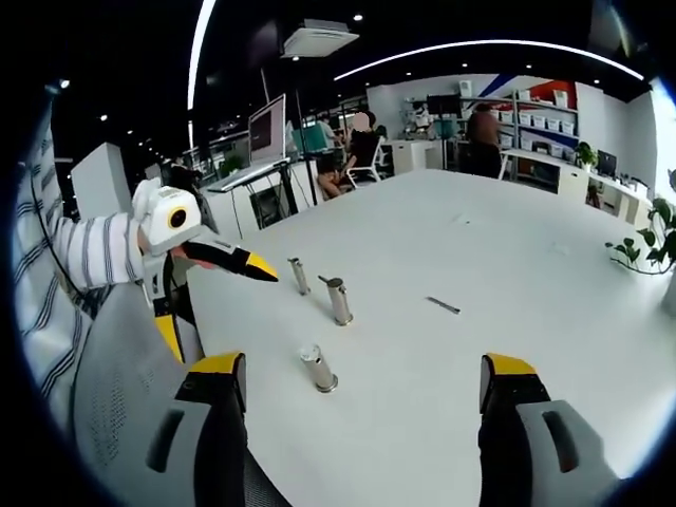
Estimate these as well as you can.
Estimate, in the real 3D scene, the distance from the point at (413, 146) to the point at (521, 171). (Unit: m)
It's about 2.58 m.
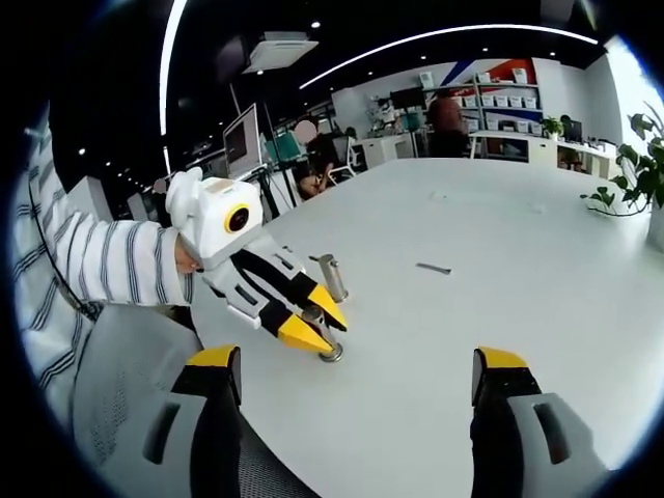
Estimate, in the real 3D scene, the distance from the point at (371, 429) to the point at (358, 381). (Unit: m)
It's about 0.05 m.
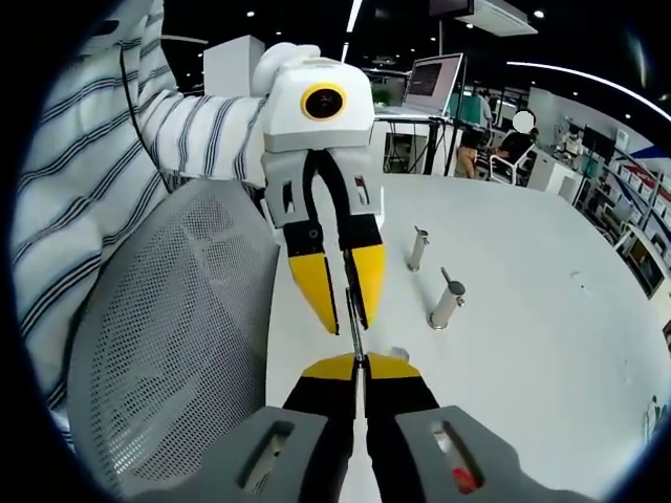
Estimate, in the real 3D scene, the distance from the point at (507, 141) to the point at (527, 234). (Unit: m)
It's about 2.10 m.
